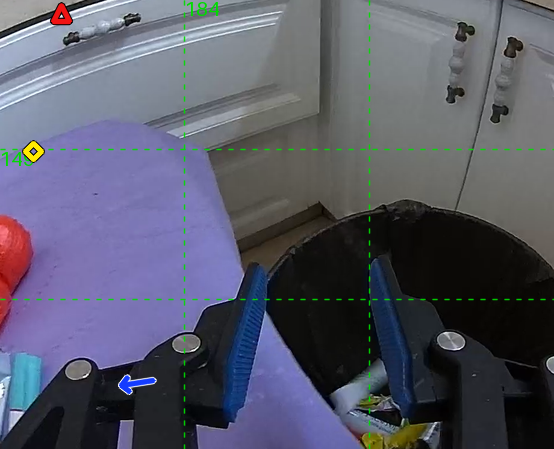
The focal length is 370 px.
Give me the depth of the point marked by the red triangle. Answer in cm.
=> 41.4
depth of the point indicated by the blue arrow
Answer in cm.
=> 7.4
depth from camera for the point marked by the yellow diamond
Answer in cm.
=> 31.7
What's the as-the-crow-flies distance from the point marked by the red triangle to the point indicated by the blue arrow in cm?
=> 56.1
